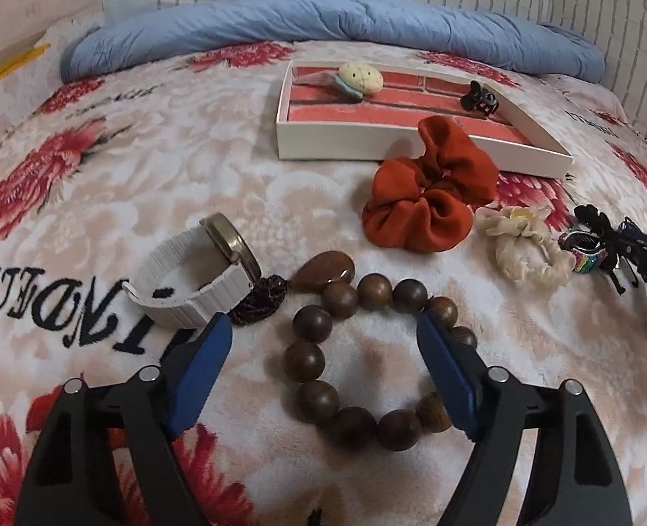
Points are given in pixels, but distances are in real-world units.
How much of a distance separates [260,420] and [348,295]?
7.4 cm

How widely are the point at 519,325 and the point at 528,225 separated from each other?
0.065 metres

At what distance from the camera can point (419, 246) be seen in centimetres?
16.7

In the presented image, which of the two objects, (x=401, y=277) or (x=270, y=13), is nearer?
(x=401, y=277)

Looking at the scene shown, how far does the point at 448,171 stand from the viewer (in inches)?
6.68

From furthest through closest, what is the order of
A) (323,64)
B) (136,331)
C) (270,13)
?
(270,13)
(323,64)
(136,331)

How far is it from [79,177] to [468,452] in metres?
0.391

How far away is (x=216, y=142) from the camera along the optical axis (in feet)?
0.813

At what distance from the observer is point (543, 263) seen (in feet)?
0.562

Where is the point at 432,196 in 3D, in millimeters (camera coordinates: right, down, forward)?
(67, -40, 166)

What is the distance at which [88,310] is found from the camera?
135 millimetres

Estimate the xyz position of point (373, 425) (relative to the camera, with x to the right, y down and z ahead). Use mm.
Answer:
(21, 70, 110)

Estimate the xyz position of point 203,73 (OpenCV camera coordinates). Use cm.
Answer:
(-22.7, -35.0, 42.4)

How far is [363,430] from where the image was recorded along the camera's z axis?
0.106 m

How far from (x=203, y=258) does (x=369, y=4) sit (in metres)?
0.866

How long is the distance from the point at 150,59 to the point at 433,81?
2.523 ft

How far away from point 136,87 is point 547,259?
0.693 m

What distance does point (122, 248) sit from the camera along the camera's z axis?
16.7 centimetres

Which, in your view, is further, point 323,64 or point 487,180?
point 323,64

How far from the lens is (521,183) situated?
0.793 feet

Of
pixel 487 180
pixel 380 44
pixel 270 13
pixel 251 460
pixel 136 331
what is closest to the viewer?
pixel 251 460

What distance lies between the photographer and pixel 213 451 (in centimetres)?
10.0

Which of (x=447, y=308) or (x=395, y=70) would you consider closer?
(x=447, y=308)
